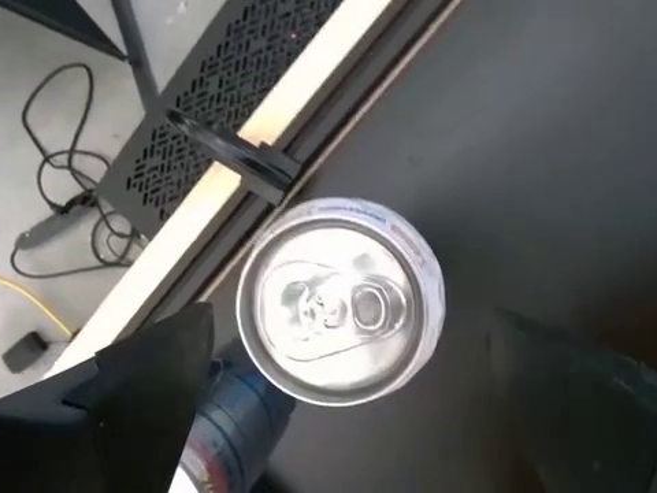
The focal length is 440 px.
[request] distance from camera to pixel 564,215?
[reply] 222mm.
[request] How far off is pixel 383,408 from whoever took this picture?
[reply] 247mm.
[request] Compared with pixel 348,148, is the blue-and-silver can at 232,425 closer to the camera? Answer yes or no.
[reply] Yes.
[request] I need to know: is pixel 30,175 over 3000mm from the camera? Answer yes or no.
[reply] No.
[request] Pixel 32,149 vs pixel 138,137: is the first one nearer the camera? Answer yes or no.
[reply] No.
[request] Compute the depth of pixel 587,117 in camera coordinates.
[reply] 217mm.
